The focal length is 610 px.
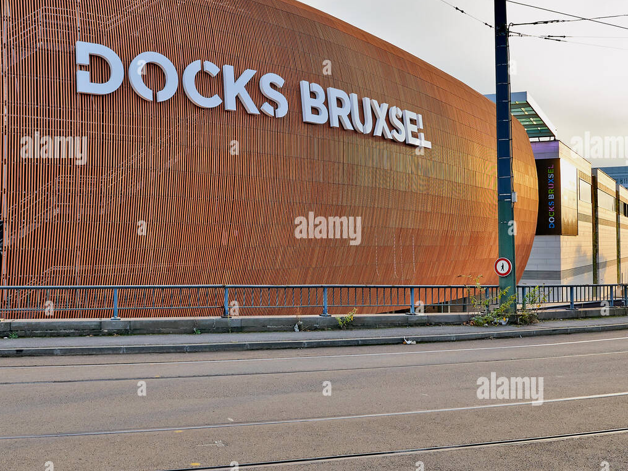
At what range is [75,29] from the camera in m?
20.5

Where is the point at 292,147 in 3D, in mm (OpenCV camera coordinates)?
(-852, -3472, 24386)

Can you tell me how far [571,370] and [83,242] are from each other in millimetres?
15389

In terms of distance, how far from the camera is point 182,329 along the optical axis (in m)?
15.2

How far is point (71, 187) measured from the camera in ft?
65.4

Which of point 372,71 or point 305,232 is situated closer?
point 305,232

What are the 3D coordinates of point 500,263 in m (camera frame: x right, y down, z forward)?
(5.41, 0.81, 17.57)

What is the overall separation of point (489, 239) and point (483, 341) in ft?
79.7

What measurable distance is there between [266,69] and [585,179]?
52833 mm

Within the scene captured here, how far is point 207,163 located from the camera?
22.2 meters

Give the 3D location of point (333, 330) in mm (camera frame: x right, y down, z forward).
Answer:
(527, 2531, 16146)

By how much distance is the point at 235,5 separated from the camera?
24.2 metres

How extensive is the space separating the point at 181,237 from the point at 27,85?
6776 millimetres

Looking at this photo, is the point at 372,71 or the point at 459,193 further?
the point at 459,193

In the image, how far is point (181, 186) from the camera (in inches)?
852

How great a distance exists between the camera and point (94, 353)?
1269 centimetres

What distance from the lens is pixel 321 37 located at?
88.6 feet

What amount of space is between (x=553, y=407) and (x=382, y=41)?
28.4 m

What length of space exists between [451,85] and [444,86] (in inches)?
70.7

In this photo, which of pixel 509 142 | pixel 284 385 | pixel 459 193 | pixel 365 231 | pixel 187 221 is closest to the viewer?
pixel 284 385

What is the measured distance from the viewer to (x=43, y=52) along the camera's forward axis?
20.0m

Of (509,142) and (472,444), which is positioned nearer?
(472,444)

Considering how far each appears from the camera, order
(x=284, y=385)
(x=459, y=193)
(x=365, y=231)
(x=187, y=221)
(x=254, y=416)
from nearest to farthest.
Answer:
1. (x=254, y=416)
2. (x=284, y=385)
3. (x=187, y=221)
4. (x=365, y=231)
5. (x=459, y=193)
